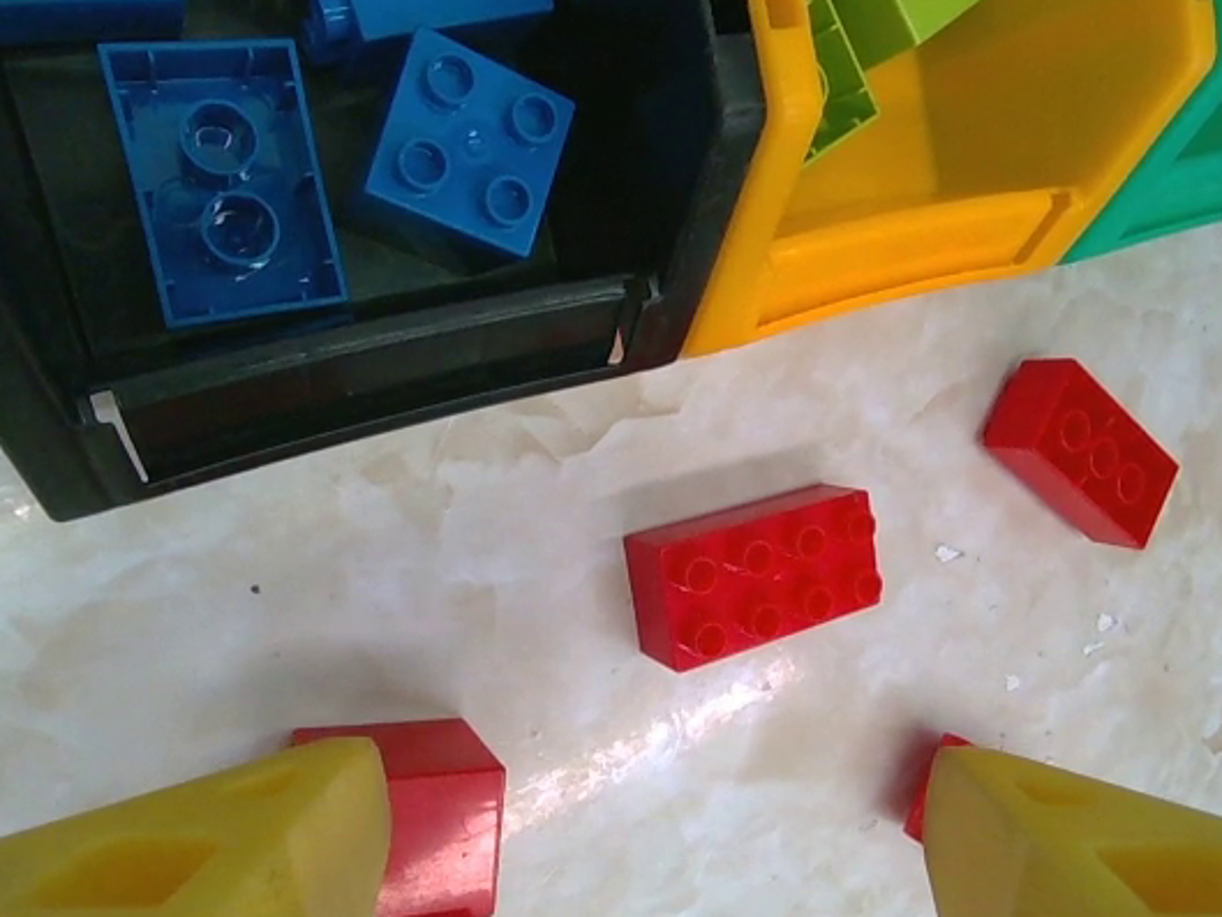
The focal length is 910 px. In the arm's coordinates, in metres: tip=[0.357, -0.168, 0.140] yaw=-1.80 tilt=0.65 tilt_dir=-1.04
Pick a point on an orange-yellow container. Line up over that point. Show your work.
Orange-yellow container: pixel (1017, 121)
Where the gripper would land: (386, 594)
Gap right in the image ≈ 0.152 m
Gap up in the image ≈ 0.119 m
Image right, in the arm's axes = (cos(yaw), sin(yaw)) = (cos(-1.80), sin(-1.80)) = (-0.227, -0.974)
Image up, in the arm's axes = (-sin(yaw), cos(yaw)) = (0.974, -0.227)
Move = gap right × image right + gap up × image up = 0.152 × (-0.227, -0.974) + 0.119 × (0.974, -0.227) = (0.081, -0.175) m
Target = tip + move = (0.357, -0.168) + (0.081, -0.175) = (0.438, -0.343) m
Length of the move = √(0.081² + (-0.175)²) = 0.193 m
Lined up to begin with (within 0.02 m)? 0.193 ≥ 0.02, so no
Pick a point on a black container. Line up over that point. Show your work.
Black container: pixel (673, 33)
Where the gripper would land: (386, 594)
Gap right in the image ≈ 0.030 m
Gap up in the image ≈ 0.102 m
Image right, in the arm's axes = (cos(yaw), sin(yaw)) = (cos(-1.80), sin(-1.80)) = (-0.227, -0.974)
Image up, in the arm's axes = (-sin(yaw), cos(yaw)) = (0.974, -0.227)
Move = gap right × image right + gap up × image up = 0.030 × (-0.227, -0.974) + 0.102 × (0.974, -0.227) = (0.093, -0.052) m
Target = tip + move = (0.357, -0.168) + (0.093, -0.052) = (0.450, -0.220) m
Length of the move = √(0.093² + (-0.052)²) = 0.107 m
Lined up to begin with (within 0.02 m)? 0.107 ≥ 0.02, so no
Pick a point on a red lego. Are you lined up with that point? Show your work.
Red lego: pixel (735, 578)
Where the gripper would land: (386, 594)
Gap right in the image ≈ 0.080 m
Gap up in the image ≈ 0.001 m
Image right, in the arm's axes = (cos(yaw), sin(yaw)) = (cos(-1.80), sin(-1.80)) = (-0.227, -0.974)
Image up, in the arm's axes = (-sin(yaw), cos(yaw)) = (0.974, -0.227)
Move = gap right × image right + gap up × image up = 0.080 × (-0.227, -0.974) + 0.001 × (0.974, -0.227) = (-0.017, -0.078) m
Target = tip + move = (0.357, -0.168) + (-0.017, -0.078) = (0.340, -0.246) m
Length of the move = √((-0.017)² + (-0.078)²) = 0.080 m
Lined up (within 0.02 m)? 0.080 ≥ 0.02, so no
